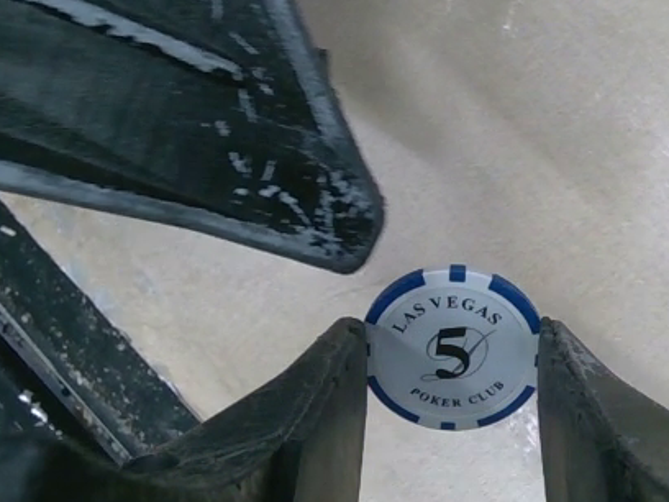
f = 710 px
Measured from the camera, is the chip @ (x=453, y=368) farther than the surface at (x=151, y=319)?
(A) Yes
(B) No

B

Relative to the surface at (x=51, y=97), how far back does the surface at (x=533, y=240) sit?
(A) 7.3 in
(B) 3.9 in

B

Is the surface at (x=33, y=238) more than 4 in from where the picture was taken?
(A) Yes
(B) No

A

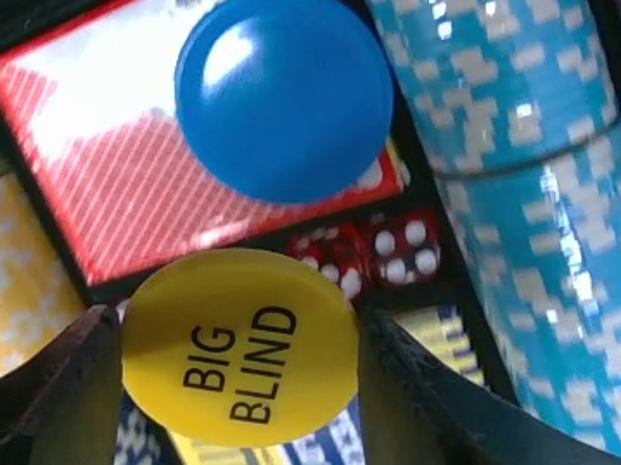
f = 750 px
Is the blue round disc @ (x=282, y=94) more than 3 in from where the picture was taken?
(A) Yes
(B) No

A

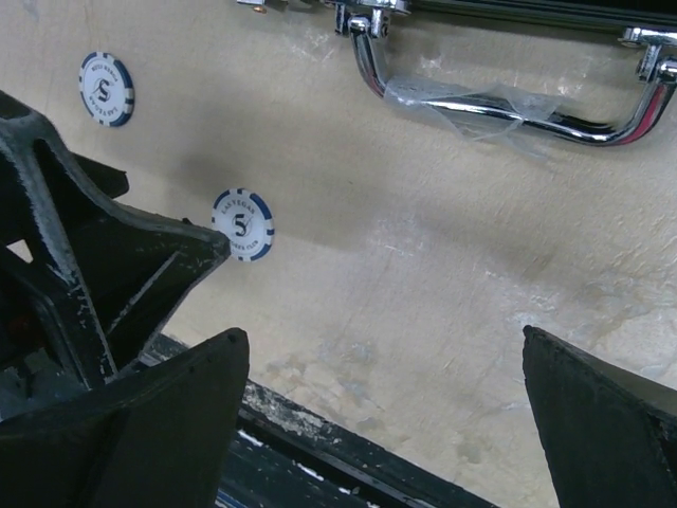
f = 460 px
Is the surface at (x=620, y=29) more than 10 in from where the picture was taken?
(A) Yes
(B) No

B

